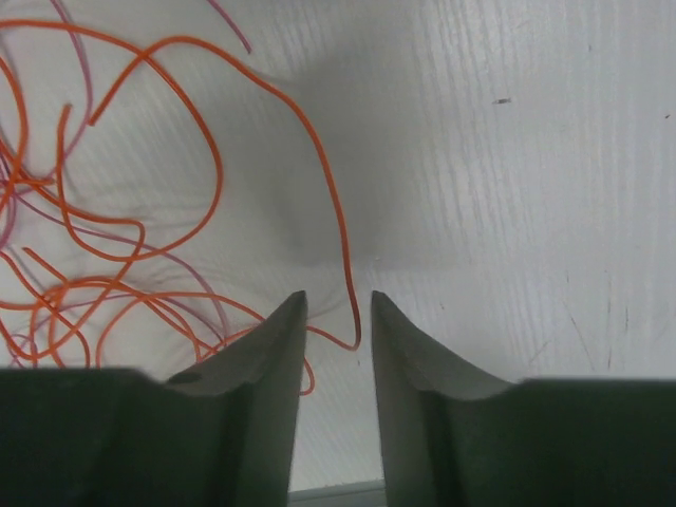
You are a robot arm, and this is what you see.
Q: Depth to the spot at x=369, y=23, please. Give it in millimetres. No need to be exact. Say it as you would aloud.
A: one hundred twenty-three millimetres
Q: Which is nearer in depth, the spot at x=163, y=305 or the spot at x=301, y=189?
A: the spot at x=301, y=189
Q: Kindly provide the distance between the spot at x=369, y=23 and the spot at x=260, y=134. Give it in millimetres. No need to be exact. Say it as you would aloud.
A: forty-nine millimetres
Q: Which is the far one, the spot at x=531, y=171 or the spot at x=109, y=220?
A: the spot at x=109, y=220
Q: Is the spot at x=260, y=134 nearer the camera than the spot at x=255, y=376, or is it the reverse?
A: the spot at x=255, y=376
Q: dist the spot at x=109, y=220 to the spot at x=255, y=376? Give it in millimetres. No need to be exact. Say it as you would aloud.
A: one hundred nineteen millimetres
